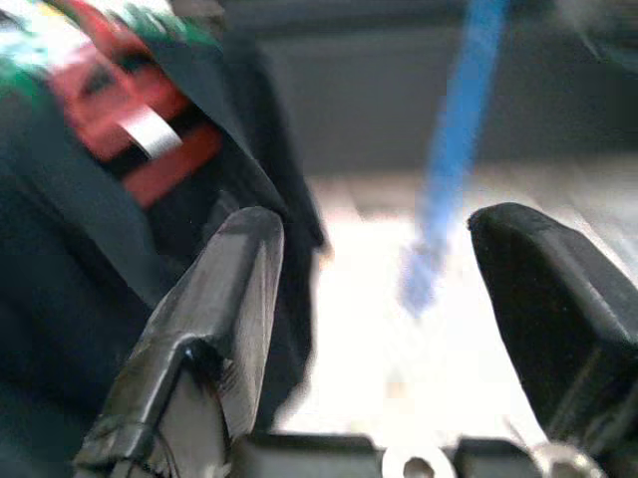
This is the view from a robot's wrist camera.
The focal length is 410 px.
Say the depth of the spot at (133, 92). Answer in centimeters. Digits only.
25.3
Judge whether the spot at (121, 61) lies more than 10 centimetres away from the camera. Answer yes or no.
Yes
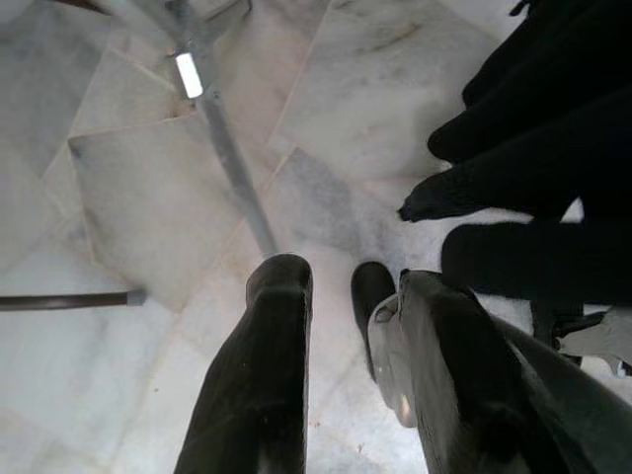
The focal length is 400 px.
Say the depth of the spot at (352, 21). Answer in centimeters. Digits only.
63.8
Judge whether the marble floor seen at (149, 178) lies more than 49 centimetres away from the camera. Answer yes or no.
Yes
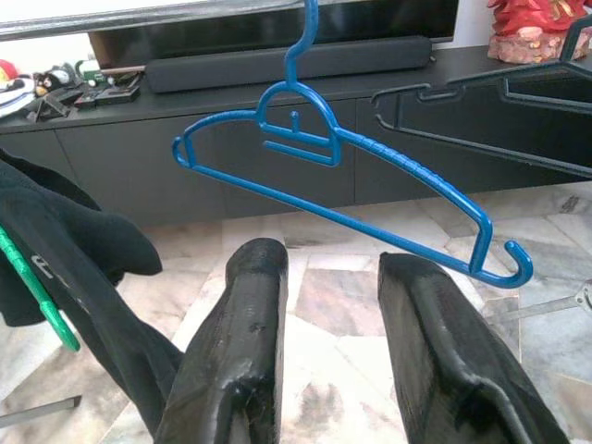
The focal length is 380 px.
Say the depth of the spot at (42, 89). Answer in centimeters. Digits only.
107.6
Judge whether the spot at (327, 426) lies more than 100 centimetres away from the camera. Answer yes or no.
No
